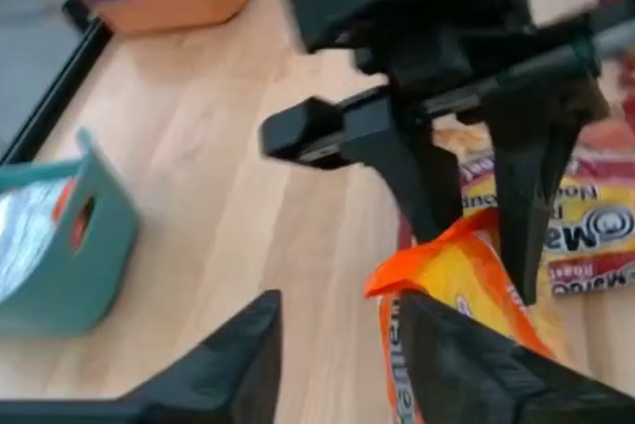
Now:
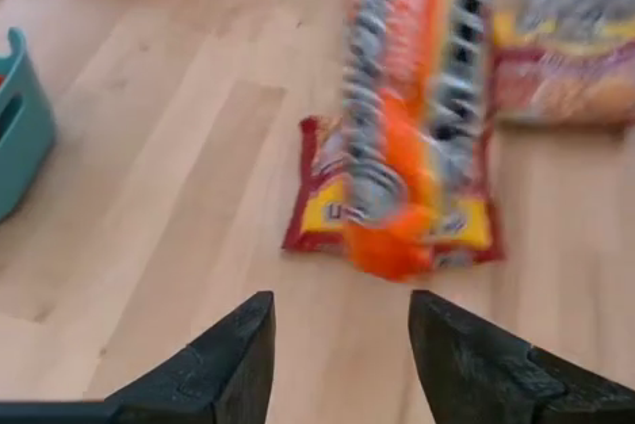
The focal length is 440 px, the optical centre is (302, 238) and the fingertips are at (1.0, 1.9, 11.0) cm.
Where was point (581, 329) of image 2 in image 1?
out of view
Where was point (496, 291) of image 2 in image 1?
out of view
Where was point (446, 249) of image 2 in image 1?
[617, 262]
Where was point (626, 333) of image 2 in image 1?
out of view
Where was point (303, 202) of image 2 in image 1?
[406, 242]
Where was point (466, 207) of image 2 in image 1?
[633, 204]
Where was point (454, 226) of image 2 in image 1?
[619, 231]
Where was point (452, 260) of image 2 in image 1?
[631, 277]
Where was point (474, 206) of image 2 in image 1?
out of view
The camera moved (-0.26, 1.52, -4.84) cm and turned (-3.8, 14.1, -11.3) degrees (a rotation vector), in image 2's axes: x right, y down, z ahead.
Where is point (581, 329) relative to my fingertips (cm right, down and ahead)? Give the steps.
In image 1: out of view, so can't triangulate
Depth ≈ 28.4 cm
Right of the camera ≈ 18.2 cm
Down from the camera ≈ 5.9 cm
From the fingertips = (right, down, depth) − fingertips = (18.2, 5.9, 28.4) − (1.0, 1.9, 11.0) = (17.2, 4.0, 17.4) cm
Would the fingertips close on that exact spot? no
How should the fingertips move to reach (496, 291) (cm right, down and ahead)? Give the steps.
In image 1: out of view, so can't triangulate
Depth ≈ 29.7 cm
Right of the camera = (x − centre x) × depth ÷ focal length = (496 − 302) × 29.7 ÷ 440 = 13.1 cm
Down from the camera = (y − centre y) × depth ÷ focal length = (291 − 238) × 29.7 ÷ 440 = 3.6 cm
From the fingertips = (right, down, depth) − fingertips = (13.1, 3.6, 29.7) − (1.0, 1.9, 11.0) = (12.1, 1.7, 18.7) cm
Would the fingertips close on that exact spot? no
